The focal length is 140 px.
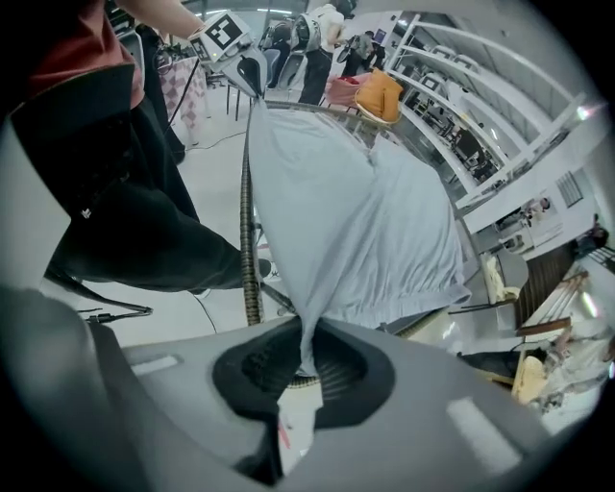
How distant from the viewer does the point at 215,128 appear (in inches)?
48.04

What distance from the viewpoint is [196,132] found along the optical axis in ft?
3.763

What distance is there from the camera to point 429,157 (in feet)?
5.482

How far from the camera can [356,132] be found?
39.5 centimetres

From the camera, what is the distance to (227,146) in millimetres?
1153

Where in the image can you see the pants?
[356,222]

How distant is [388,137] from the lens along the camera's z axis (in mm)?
440

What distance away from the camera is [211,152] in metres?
1.108

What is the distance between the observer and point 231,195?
3.183 ft
